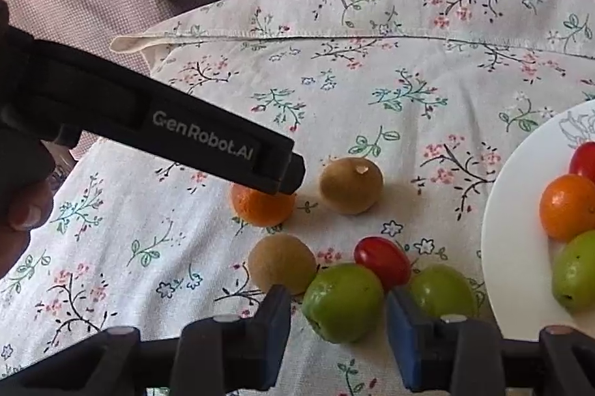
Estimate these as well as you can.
**Check whether the green fruit @ (342, 302) measures more than 0.01 m from side to side.**
Yep.

**Checking: how far is the green fruit @ (342, 302) from my camera right now? Give it in meters.**
It's roughly 0.179 m from the lens.

**What is the distance between the cherry tomato @ (375, 252) and the green fruit @ (342, 302), measured point to point? Give it in meters.**
Best guess: 0.031 m.

